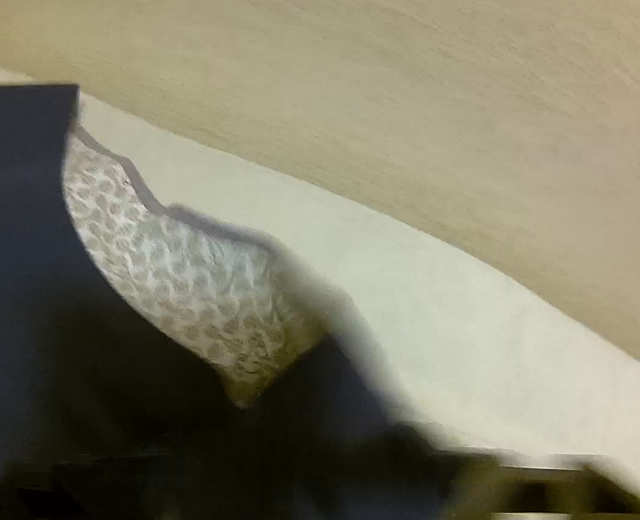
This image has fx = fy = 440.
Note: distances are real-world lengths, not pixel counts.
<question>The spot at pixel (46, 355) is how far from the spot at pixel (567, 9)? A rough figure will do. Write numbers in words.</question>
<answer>forty-two centimetres</answer>
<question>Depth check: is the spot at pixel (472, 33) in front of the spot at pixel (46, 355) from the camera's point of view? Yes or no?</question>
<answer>no</answer>
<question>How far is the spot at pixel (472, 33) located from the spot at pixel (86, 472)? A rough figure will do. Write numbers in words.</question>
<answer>thirty-six centimetres</answer>
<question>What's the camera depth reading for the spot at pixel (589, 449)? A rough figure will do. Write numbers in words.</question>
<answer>thirty-three centimetres</answer>
